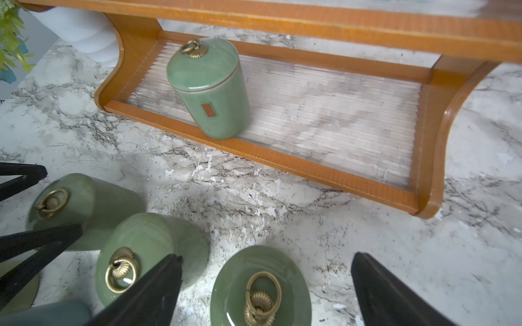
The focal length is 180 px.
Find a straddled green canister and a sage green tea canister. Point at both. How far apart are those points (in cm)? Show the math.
Straddled green canister: pixel (204, 67), depth ≈ 18.0 cm
Sage green tea canister: pixel (151, 235), depth ≈ 15.7 cm
Gap in the image plane ≈ 15.2 cm
Depth gap = 18.0 − 15.7 = 2.3 cm
Straight-line distance = √(gap in the image plane² + depth gap²) = √(15.2² + 2.3²) = 15.4 cm
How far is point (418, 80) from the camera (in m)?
0.258
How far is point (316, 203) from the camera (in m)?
0.225
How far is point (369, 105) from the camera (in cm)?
26.2
